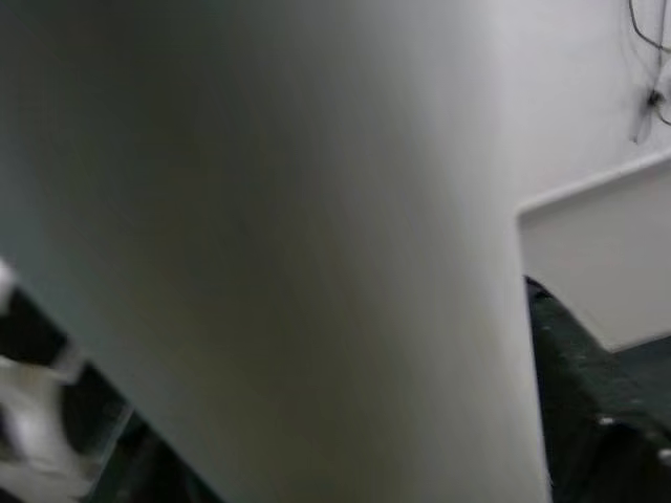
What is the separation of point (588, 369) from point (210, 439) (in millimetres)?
56

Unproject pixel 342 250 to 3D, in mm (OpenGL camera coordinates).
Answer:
(1, 0, -48)

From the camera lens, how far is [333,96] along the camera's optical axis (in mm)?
45

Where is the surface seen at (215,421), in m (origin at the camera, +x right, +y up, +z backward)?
(-0.017, -0.024, -0.060)

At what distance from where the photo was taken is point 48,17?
4.4 cm

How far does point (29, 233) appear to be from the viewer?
0.070 meters

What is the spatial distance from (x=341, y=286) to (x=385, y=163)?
1.5 cm

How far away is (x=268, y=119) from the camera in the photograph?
0.044 metres

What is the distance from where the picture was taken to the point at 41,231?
0.175ft

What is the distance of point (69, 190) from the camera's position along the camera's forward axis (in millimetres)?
49

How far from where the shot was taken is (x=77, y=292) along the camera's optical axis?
0.057 meters

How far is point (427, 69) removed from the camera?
4.5 centimetres

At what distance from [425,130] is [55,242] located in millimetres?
48

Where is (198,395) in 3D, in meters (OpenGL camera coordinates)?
(-0.019, -0.020, -0.058)

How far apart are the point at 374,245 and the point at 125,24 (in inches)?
1.36

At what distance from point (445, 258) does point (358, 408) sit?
0.022m

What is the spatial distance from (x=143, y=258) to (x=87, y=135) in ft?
0.048

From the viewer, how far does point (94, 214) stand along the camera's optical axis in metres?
0.049
